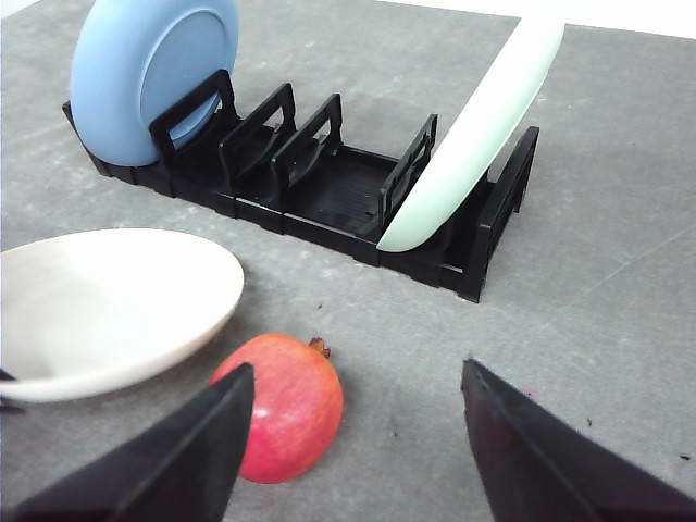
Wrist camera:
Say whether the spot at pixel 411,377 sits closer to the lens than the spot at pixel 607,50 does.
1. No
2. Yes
2
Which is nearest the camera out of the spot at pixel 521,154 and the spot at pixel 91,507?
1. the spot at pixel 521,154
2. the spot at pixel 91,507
2
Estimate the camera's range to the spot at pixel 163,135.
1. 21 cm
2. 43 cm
2
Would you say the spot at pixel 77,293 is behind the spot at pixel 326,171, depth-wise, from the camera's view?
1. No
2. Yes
1
